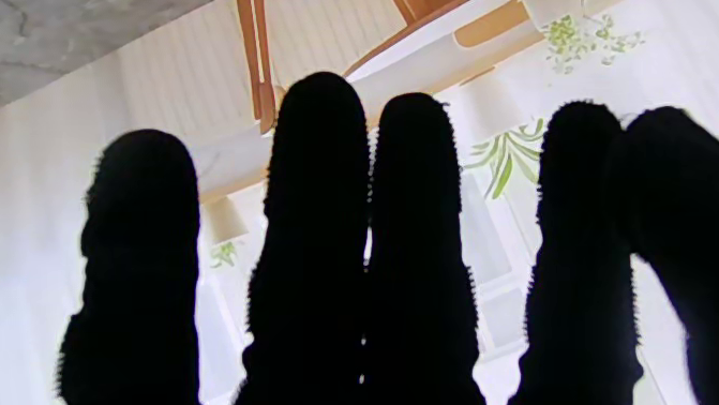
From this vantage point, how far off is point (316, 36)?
55cm
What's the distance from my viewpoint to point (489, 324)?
46cm
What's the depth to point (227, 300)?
55cm
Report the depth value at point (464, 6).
49cm
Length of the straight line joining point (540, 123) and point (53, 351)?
47cm
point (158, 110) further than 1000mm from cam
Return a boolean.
False
